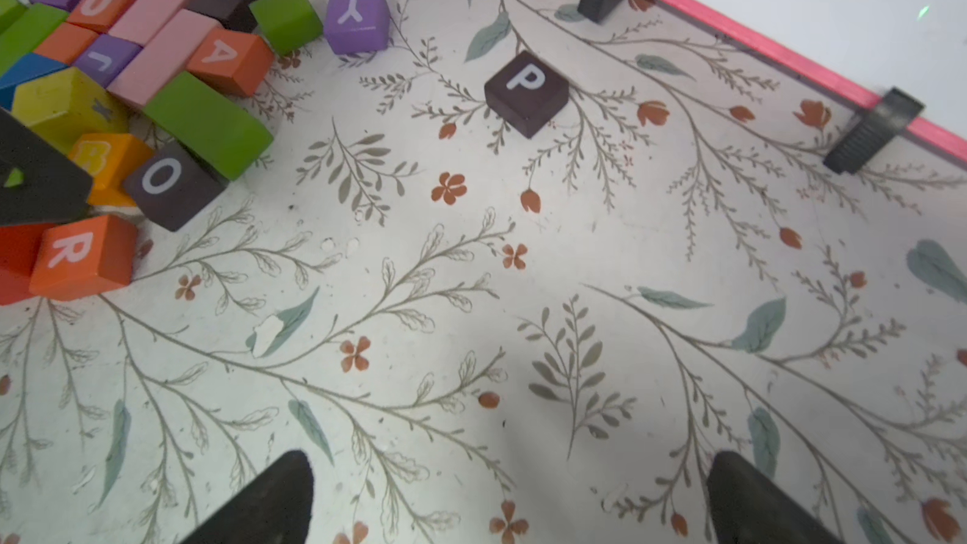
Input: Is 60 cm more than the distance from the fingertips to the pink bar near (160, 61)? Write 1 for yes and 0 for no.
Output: 1
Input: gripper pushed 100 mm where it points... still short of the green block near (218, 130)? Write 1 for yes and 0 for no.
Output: 1
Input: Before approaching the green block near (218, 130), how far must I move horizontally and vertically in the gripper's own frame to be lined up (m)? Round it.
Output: Left 0.14 m, then up 0.05 m.
